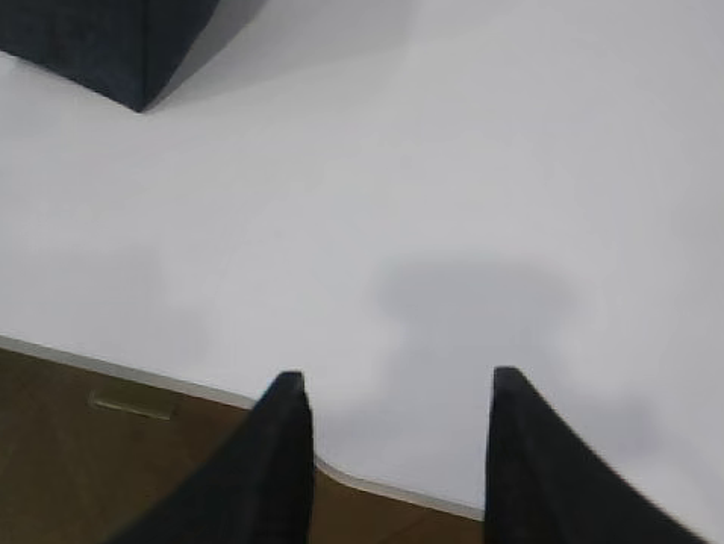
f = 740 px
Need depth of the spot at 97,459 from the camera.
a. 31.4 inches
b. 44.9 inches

b. 44.9 inches

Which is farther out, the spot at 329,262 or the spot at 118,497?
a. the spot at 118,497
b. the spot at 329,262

a. the spot at 118,497

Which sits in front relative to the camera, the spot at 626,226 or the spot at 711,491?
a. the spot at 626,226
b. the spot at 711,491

b. the spot at 711,491

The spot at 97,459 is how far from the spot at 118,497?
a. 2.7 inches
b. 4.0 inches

a. 2.7 inches

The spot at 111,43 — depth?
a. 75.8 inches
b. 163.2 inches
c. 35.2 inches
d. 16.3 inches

d. 16.3 inches

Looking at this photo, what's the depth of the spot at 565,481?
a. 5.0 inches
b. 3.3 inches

b. 3.3 inches

